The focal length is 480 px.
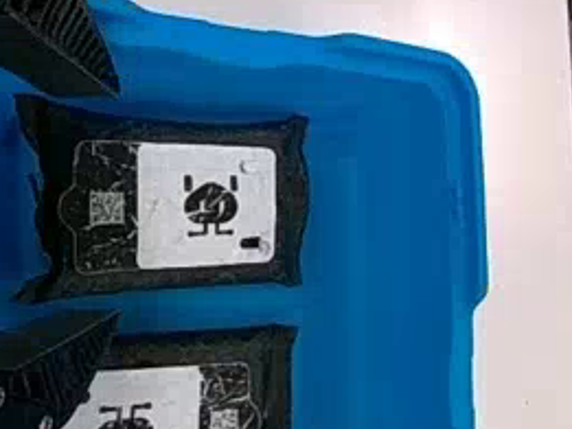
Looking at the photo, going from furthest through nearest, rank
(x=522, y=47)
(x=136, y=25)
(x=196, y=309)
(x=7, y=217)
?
(x=522, y=47) > (x=196, y=309) > (x=7, y=217) > (x=136, y=25)

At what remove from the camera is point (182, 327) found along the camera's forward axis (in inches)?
9.48

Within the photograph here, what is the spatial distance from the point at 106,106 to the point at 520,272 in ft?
0.972

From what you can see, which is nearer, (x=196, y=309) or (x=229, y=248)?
(x=229, y=248)

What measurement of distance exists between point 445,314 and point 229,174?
0.124 metres

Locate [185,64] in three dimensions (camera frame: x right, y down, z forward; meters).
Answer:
(-0.040, -0.060, 0.187)

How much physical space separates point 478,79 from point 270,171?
19.0 centimetres

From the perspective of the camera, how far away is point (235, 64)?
0.621ft

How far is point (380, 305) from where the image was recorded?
0.267 metres

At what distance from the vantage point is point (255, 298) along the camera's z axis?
260 millimetres

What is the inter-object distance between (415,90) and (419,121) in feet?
0.056

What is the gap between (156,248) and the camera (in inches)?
8.15

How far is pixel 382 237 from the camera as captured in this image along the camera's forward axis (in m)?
0.264

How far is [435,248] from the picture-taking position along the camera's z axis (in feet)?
0.769

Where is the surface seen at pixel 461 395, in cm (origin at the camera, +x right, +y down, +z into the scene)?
(8.4, 8.7, 23.1)

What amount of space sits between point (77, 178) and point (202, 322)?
0.098m

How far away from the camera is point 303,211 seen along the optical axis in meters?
0.244

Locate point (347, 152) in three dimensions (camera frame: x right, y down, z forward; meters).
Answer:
(0.036, -0.037, 0.280)

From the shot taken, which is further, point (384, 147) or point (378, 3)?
point (378, 3)

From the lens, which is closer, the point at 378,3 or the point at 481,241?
the point at 481,241

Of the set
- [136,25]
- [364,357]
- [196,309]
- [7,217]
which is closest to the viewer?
[136,25]

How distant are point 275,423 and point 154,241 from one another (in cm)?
11.0

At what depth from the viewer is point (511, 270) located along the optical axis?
33.9 centimetres
